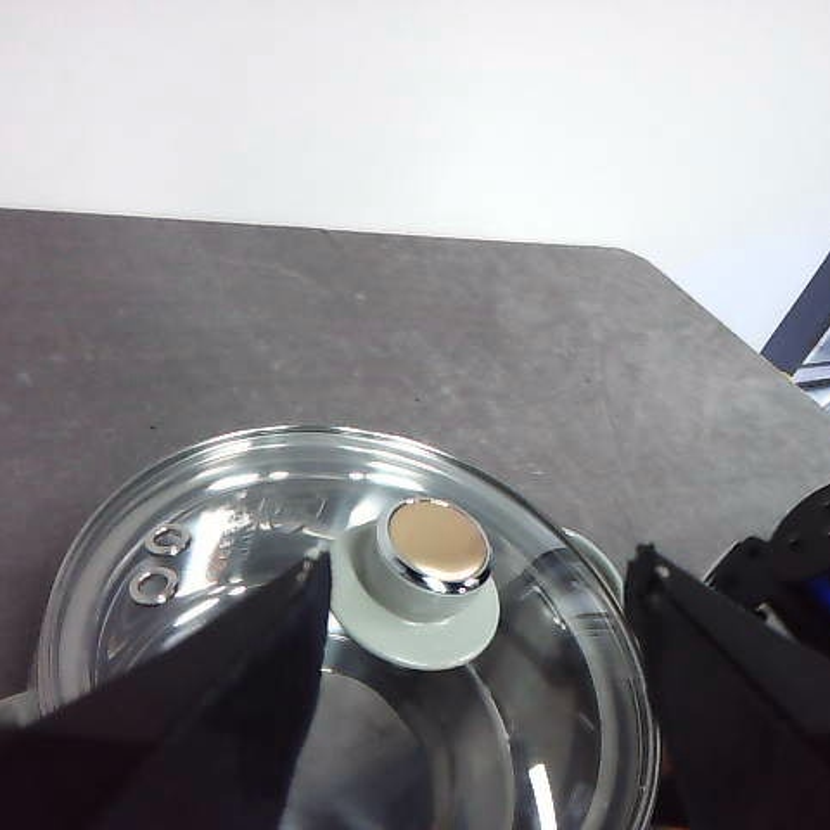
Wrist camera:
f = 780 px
The approach-axis offset between the TCP and the lid at pixel (481,692) is 7.4 inches.
For the TCP to aim directly at the lid at pixel (481,692), the required in-plane correction is 0.0 inches right and 7.1 inches down.
